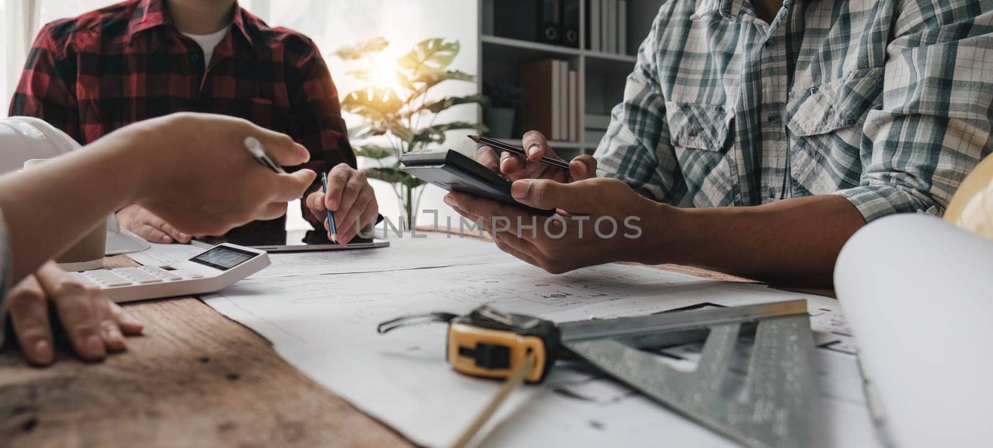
Query: camera to the pen seen at (516, 150) distance pls
A rough figure will do.
Result: Roughly 86 cm
Query: Judging by depth only, is the yellow tape measure seen at (493, 342) nearer to the viewer than the white calculator? Yes or no?
Result: Yes
Query: Give me the range from the camera to the spot at pixel (220, 147). A rough figure will do.
Result: Roughly 47 cm
